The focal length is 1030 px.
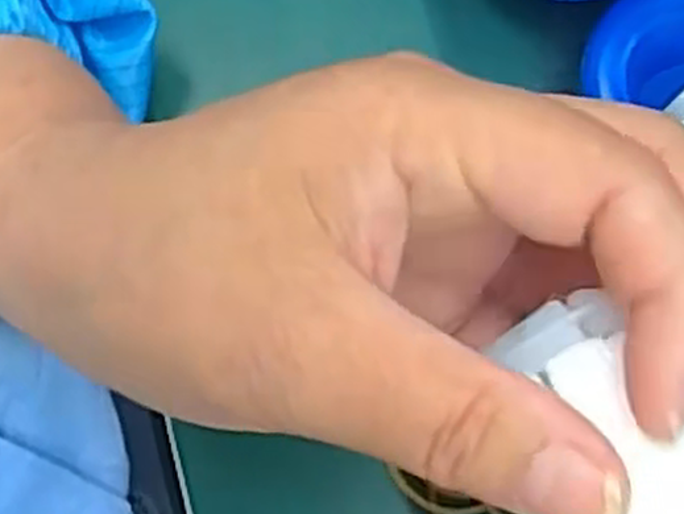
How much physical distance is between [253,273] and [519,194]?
0.044m

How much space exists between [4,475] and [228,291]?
0.486 feet

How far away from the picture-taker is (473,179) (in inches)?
6.55

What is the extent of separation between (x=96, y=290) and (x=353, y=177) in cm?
4.9

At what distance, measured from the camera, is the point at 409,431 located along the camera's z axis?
164 mm

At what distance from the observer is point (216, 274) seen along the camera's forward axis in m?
0.165

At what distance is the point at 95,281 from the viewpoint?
17.7cm

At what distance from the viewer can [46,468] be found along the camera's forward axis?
28.2 cm

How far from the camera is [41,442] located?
0.935ft

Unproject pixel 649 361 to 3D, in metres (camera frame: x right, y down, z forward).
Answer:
(0.046, 0.016, 0.158)

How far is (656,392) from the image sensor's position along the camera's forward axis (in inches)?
6.20

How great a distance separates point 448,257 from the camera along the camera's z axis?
0.199 m

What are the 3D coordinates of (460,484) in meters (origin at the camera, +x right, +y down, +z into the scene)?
(0.019, 0.036, 0.165)

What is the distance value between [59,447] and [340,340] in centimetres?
15.0

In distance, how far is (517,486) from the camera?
16.4 centimetres

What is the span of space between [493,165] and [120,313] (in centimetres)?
6.7

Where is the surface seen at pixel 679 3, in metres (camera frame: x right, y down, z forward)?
(0.092, -0.069, 0.280)
